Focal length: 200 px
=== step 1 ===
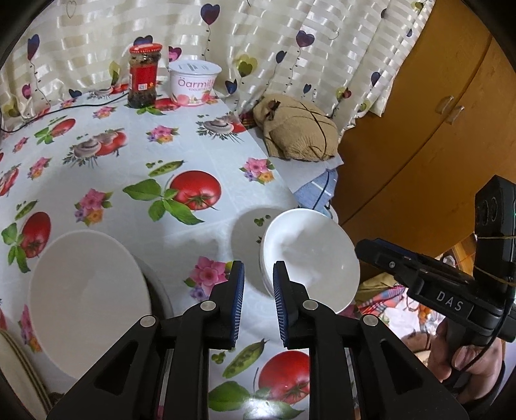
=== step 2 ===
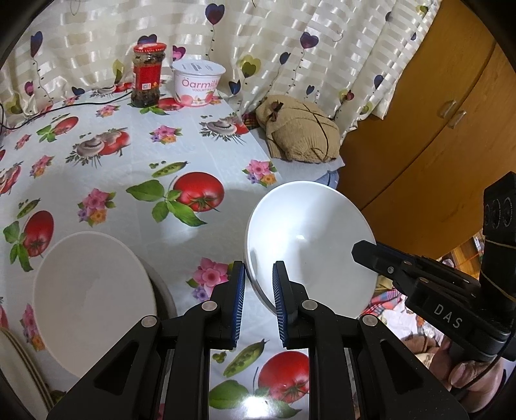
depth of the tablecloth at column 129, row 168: 9.1 inches.
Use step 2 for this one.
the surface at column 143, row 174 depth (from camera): 9.2 inches.
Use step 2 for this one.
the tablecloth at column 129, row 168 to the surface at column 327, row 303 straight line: 11.4 inches.
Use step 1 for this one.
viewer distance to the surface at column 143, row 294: 4.1 inches.
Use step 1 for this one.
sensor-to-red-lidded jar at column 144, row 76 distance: 10.1 inches.
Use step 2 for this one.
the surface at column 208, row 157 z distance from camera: 11.4 inches.
